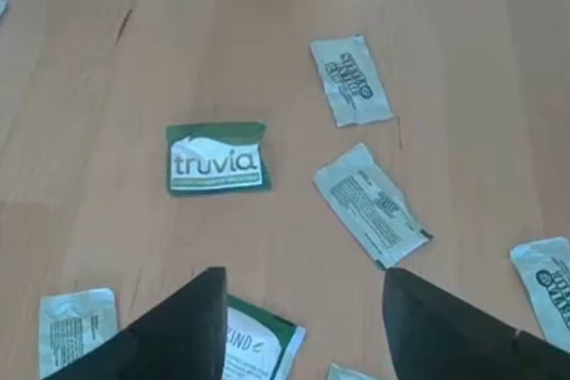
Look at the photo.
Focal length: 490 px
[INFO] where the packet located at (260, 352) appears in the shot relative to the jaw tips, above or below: below
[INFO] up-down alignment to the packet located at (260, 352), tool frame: down by 7.4 cm
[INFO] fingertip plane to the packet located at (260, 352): 8.0 cm
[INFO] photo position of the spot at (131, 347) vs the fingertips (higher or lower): lower
